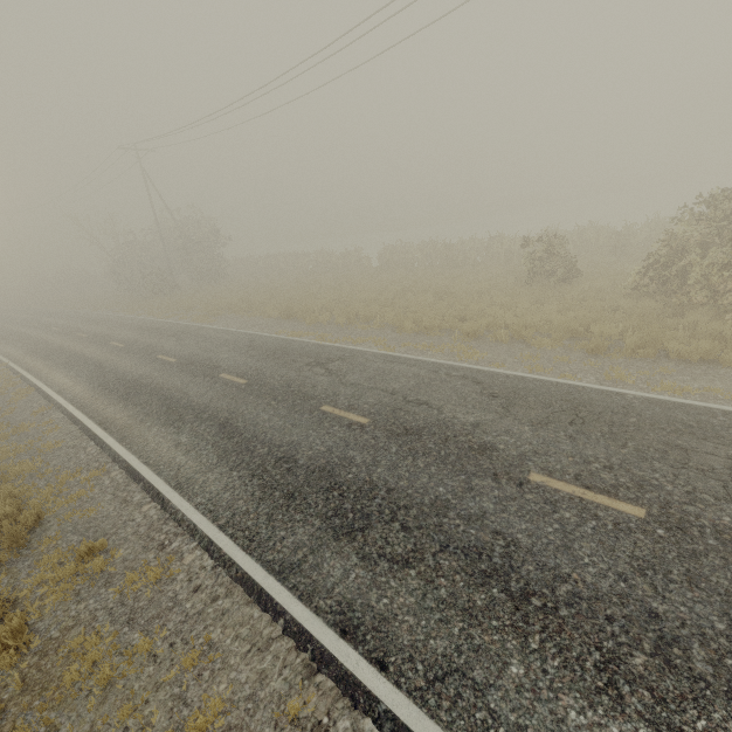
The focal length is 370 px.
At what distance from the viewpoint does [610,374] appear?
8994 millimetres

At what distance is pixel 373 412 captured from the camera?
864cm

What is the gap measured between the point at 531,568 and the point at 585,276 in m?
14.9

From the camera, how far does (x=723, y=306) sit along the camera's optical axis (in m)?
10.5

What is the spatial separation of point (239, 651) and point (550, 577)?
3.87 meters

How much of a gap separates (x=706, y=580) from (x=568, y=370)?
5992mm

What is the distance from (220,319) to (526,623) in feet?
68.0

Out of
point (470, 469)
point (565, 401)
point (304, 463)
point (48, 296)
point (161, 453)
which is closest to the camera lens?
point (470, 469)

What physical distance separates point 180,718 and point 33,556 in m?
4.69

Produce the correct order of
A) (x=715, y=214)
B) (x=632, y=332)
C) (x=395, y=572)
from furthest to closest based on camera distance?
(x=715, y=214) > (x=632, y=332) > (x=395, y=572)

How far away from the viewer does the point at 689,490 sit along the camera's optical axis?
5.28m

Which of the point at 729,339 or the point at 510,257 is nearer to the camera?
the point at 729,339

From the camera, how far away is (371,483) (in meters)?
6.49

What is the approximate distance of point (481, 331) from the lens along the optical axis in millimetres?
12609

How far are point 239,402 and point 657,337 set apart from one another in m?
11.0

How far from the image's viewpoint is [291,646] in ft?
14.7

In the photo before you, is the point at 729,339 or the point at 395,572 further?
the point at 729,339

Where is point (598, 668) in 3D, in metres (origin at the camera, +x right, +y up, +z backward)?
(2.25, -2.93, -3.64)

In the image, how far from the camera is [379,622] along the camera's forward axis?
4.41 meters

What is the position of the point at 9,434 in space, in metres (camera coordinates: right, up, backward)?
(-11.02, -2.11, -11.56)

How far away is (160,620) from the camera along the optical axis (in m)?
5.10

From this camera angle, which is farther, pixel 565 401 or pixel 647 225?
pixel 647 225
